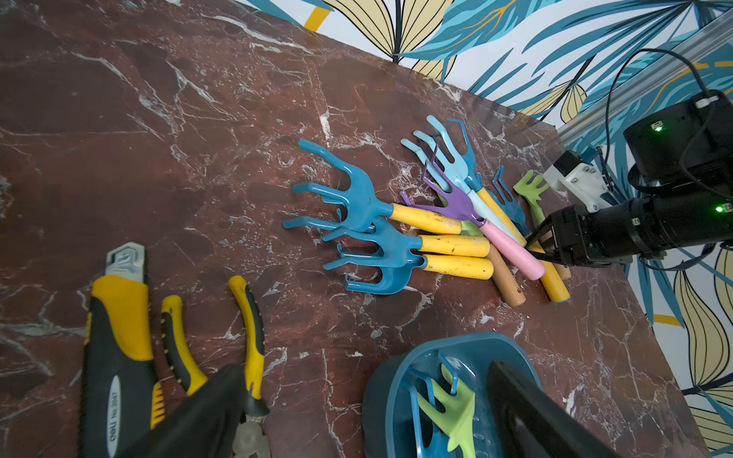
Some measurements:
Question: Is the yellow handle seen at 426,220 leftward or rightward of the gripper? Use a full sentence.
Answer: In this image, the yellow handle seen at 426,220 sits on the gripper's right.

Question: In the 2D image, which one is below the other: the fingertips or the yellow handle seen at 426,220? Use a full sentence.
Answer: The fingertips appear below the yellow handle seen at 426,220 in the 2D image.

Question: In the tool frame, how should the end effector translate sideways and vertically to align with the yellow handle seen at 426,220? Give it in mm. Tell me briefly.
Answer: The gripper should go 73 mm right and 44 mm down.

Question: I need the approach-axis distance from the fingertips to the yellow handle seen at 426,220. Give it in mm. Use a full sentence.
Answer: The approach depth from the fingertips to the yellow handle seen at 426,220 is about 217 mm.

